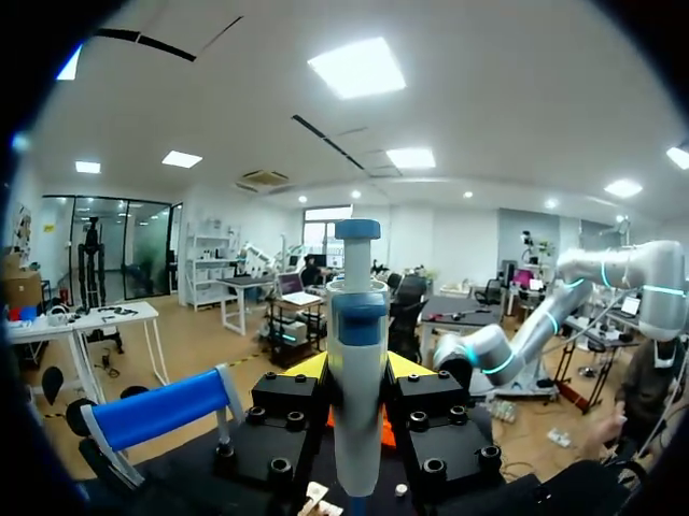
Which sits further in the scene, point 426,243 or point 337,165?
point 426,243

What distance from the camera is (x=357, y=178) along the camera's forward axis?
397.6 centimetres

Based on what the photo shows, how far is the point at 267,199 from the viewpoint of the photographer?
17.327 ft

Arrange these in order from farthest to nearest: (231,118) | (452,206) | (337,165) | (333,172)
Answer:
(452,206) > (333,172) > (337,165) > (231,118)

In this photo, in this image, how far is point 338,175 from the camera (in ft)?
12.621

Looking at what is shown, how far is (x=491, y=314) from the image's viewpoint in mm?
1871

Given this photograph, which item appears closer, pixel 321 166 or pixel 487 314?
pixel 487 314

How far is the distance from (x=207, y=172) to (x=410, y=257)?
182.97 inches

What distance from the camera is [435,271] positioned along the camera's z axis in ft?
15.315

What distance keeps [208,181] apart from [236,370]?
3771 millimetres

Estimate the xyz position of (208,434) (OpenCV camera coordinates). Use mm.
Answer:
(-381, 428, 378)

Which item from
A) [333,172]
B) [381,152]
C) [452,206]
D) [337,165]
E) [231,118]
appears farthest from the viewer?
[452,206]

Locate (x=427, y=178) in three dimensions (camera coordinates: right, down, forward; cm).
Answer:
(119.9, -151.2, 348.2)

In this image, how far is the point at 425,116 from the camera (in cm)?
184.3

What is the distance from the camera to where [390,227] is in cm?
535.6

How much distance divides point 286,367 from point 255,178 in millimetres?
3438

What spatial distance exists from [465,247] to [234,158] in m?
4.873

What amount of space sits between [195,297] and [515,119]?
5519 millimetres

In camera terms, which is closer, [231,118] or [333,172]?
[231,118]

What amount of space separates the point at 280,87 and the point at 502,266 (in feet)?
16.956

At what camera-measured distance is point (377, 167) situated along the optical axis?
11.028ft

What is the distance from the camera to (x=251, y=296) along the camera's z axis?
4.572 metres

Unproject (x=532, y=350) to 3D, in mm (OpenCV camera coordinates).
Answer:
(479, 223, 456)
